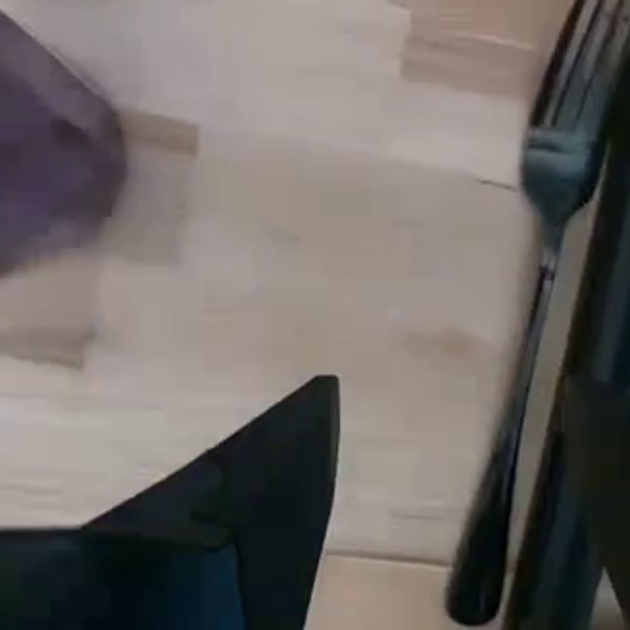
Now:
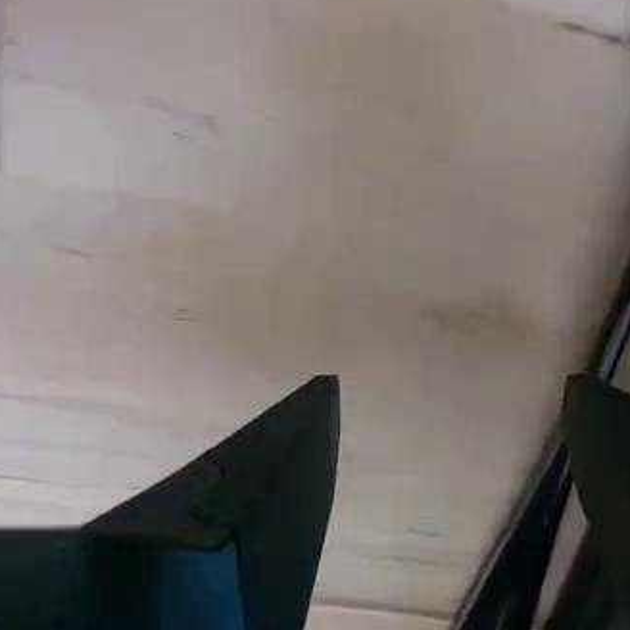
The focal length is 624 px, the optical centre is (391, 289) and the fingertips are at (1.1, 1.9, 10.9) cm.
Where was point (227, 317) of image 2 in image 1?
[295, 349]
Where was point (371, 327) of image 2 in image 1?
[375, 348]
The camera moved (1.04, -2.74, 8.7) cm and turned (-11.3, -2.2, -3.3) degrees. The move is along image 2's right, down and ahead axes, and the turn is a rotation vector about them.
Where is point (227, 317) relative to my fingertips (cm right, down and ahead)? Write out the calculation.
Same point in image 1: (295, 349)
Lens distortion: small
With the camera's turn undone = (295, 349) rotated by (11.3, 2.2, 3.3) degrees = (320, 221)
Disparity in y = 221 - 317 = -96 px
Pixels from centre = 221 - 289 = -68 px
Depth = (focal length * move down - pixels from centre * move ahead) / disparity = (624 * (-2.74) - (-68) * 8.7) / (-96) = (-1709.76 - (-591.6)) / (-96) = -1118.16 / (-96) = 11.6 cm
Right of the camera = (x - centre x) * depth / focal length = (227 - 391) * 11.6 / 624 = -3.0 cm
Down from the camera = (y - centre y) * depth / focal length = (317 - 289) * 11.6 / 624 = 0.5 cm
From the fingertips = (right, down, depth) - fingertips = (-3.0, 0.5, 11.6) - (1.1, 1.9, 10.9) = (-4.1, -1.4, 0.7) cm
Would the fingertips close on that exact spot? maybe
